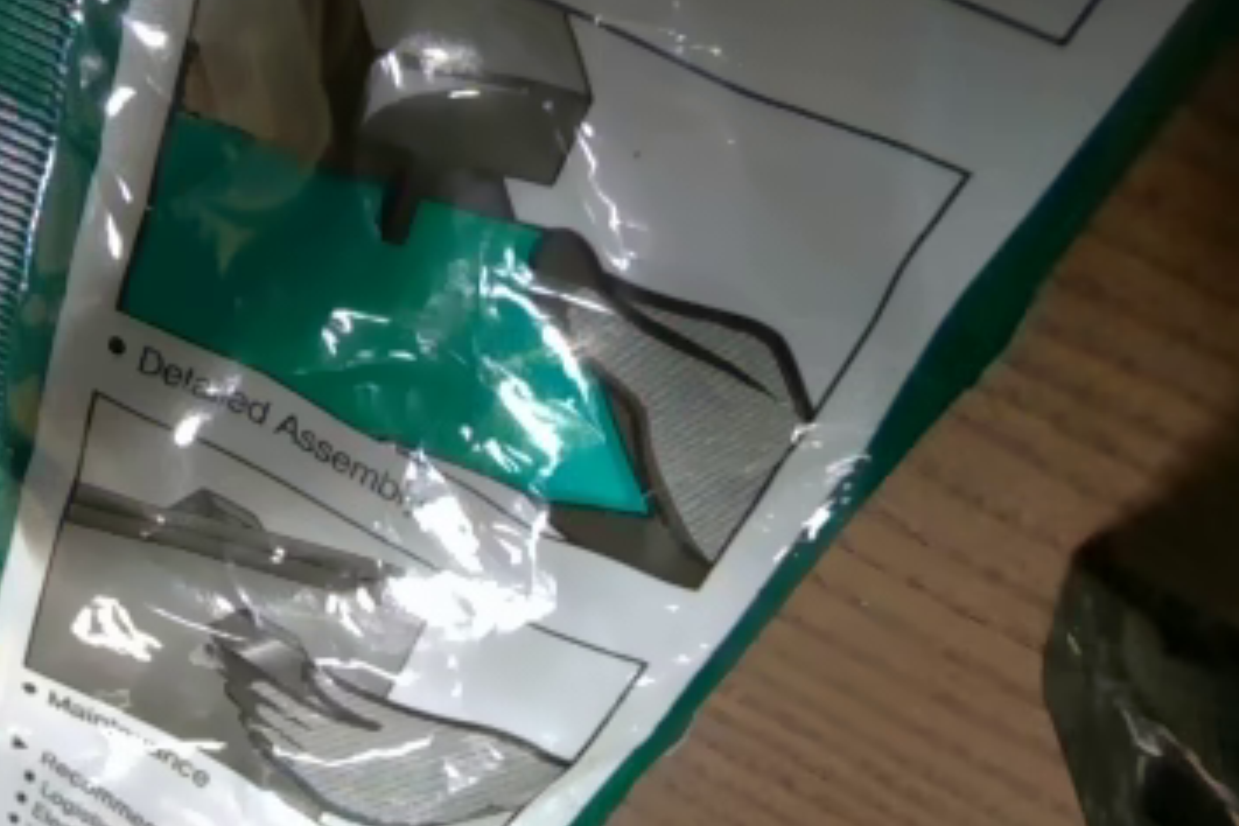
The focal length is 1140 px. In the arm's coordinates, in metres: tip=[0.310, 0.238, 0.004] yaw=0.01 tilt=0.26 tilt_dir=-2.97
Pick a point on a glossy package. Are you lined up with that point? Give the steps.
Glossy package: pixel (299, 113)
Spot straight below the gripper: (474, 614)
Offset right in the picture ≈ -0.014 m
Offset up in the picture ≈ 0.046 m
Picture right, in the arm's axes = (cos(yaw), sin(yaw)) = (cos(0.01), sin(0.01)) = (1.000, 0.010)
Picture up, in the arm's axes = (-sin(yaw), cos(yaw)) = (-0.010, 1.000)
Move = offset right · picture right + offset up · picture up = -0.014 · (1.000, 0.010) + 0.046 · (-0.010, 1.000) = (-0.014, 0.046) m
Goal = tip + move = (0.310, 0.238) + (-0.014, 0.046) = (0.296, 0.284) m
Length of the move = √((-0.014)² + 0.046²) = 0.048 m
Lined up (within 0.02 m)? 0.048 ≥ 0.02, so no
